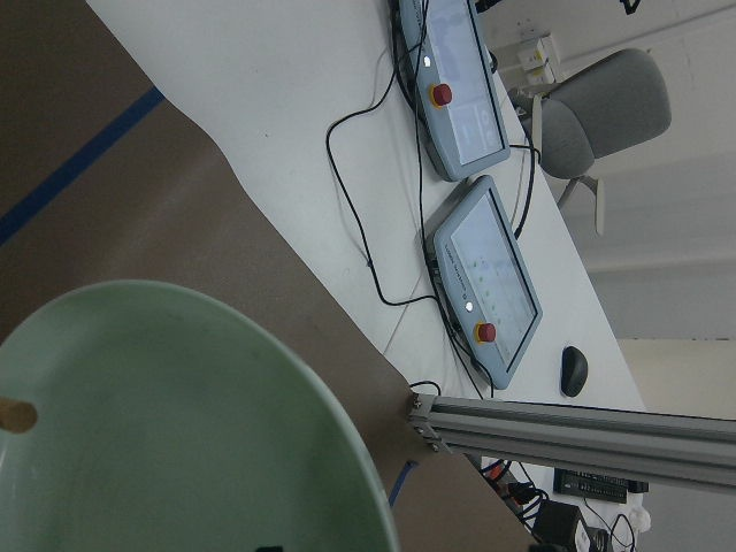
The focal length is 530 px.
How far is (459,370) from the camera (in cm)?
82.4

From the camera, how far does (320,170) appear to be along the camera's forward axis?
624 mm

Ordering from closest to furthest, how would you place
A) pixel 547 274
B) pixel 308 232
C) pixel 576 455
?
pixel 576 455 → pixel 308 232 → pixel 547 274

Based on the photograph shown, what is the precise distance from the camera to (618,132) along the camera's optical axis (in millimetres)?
1691

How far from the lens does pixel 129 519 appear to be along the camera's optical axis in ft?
0.63

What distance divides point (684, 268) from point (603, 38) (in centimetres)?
105.0

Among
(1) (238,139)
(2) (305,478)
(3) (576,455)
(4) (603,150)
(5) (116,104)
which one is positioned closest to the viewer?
(2) (305,478)

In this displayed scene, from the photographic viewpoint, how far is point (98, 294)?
17.3cm

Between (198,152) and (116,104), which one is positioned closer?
(116,104)

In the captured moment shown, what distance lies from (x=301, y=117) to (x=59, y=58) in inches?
12.36

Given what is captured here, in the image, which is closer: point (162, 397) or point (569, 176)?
point (162, 397)

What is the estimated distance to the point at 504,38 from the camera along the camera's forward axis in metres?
2.24

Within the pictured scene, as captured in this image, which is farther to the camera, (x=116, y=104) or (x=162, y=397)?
(x=116, y=104)

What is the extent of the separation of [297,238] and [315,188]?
0.07 m

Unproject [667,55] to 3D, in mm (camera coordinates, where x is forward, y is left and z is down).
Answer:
(2039, -1145, -856)

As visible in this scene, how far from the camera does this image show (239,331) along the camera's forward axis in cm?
16.7

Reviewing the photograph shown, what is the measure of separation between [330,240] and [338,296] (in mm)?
66

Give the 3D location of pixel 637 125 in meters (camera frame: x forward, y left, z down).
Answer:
(1.651, -0.832, -0.474)

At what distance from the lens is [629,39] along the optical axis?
2.05 metres

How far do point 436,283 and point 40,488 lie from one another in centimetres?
63.2

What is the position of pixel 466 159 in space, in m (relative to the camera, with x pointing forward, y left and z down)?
(0.829, -0.151, -0.186)

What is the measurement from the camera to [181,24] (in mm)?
496

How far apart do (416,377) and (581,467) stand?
324 mm
